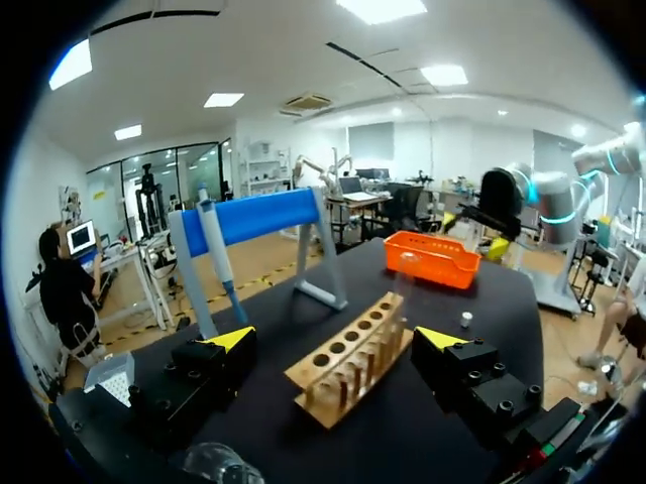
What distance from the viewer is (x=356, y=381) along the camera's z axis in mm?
254

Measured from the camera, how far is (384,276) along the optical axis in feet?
2.037

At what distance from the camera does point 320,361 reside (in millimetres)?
252

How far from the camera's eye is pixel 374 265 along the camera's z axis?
69.0 centimetres

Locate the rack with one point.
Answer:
(353, 357)

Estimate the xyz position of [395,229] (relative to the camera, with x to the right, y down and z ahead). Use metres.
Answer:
(0.539, -0.206, 1.835)

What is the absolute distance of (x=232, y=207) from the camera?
1.017 feet

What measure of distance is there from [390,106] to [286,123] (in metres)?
2.598

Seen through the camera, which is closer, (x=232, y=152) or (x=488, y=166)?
(x=488, y=166)

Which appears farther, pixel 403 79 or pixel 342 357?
pixel 403 79

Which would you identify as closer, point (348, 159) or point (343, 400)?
point (343, 400)

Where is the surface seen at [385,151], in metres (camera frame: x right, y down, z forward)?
(1.355, -2.686, 5.146)

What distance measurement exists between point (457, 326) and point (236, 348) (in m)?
0.451

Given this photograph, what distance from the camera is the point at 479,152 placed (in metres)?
3.568

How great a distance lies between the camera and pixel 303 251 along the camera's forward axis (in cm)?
52.1

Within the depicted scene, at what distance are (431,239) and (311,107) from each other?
14.418ft

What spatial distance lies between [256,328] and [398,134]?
567.2 cm

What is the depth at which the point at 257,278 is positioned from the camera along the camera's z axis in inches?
88.62
